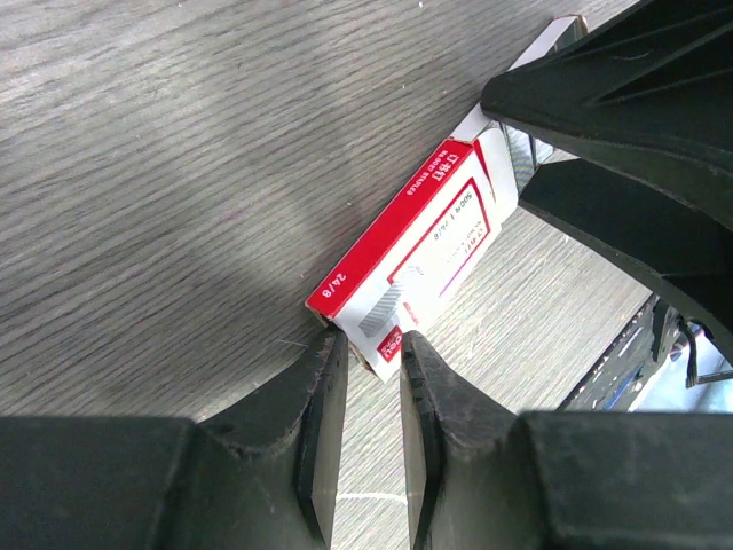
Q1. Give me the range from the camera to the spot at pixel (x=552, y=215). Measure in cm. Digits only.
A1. 16.8

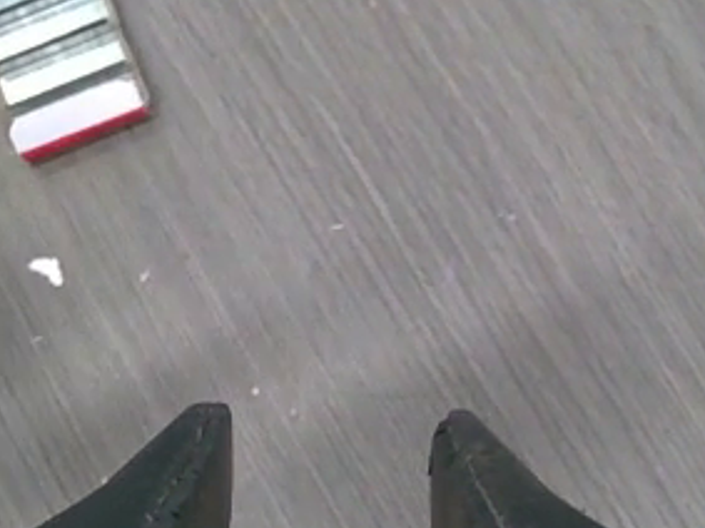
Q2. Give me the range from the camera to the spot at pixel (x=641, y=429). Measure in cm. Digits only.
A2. 29.9

